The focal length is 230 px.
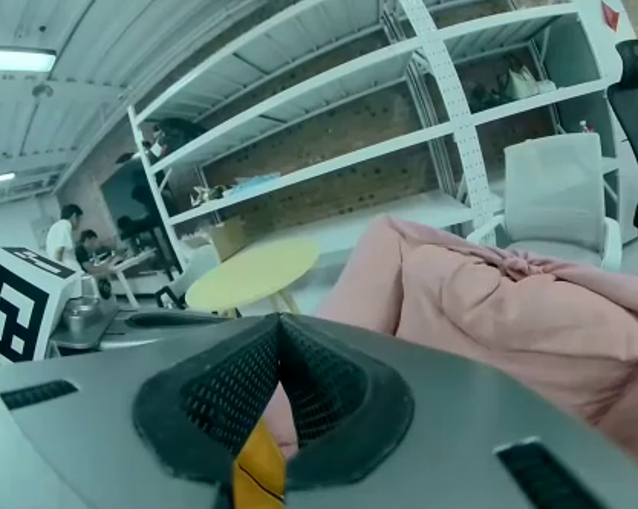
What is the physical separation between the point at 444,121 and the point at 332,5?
105.0 cm

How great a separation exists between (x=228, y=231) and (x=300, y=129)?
0.98m

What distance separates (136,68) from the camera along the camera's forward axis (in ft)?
5.09

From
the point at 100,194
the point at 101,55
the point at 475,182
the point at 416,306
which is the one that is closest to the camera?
the point at 416,306

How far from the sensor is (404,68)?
1.08 meters

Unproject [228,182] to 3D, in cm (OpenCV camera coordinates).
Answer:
(-83.8, -65.6, 196.0)

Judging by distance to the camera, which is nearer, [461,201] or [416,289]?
[416,289]

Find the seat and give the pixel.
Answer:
[559, 251]

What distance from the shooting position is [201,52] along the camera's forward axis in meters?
1.45

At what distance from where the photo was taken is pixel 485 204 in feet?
3.28

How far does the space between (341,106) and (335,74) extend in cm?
67.3

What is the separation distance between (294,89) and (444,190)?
1225 millimetres

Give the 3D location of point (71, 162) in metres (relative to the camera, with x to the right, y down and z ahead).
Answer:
(-4.376, -1.416, 2.472)

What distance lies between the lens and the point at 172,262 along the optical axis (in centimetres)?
218.1

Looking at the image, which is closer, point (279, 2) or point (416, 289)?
point (416, 289)

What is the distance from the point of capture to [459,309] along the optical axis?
0.985 ft

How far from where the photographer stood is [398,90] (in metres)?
1.36

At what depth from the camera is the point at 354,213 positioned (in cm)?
178.5
